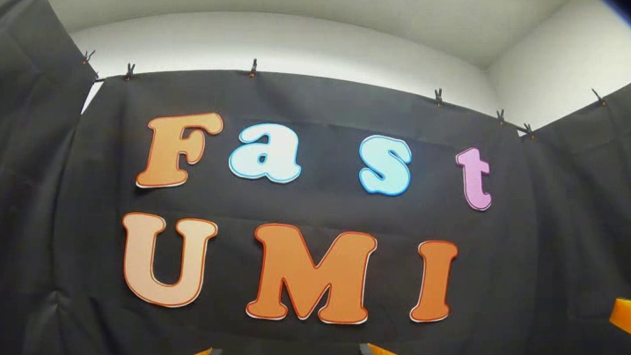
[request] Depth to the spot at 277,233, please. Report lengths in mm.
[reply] ~781 mm
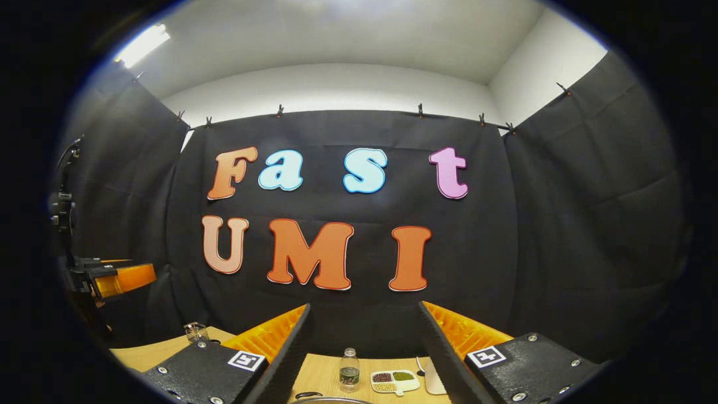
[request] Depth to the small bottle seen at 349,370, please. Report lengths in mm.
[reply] ~405 mm
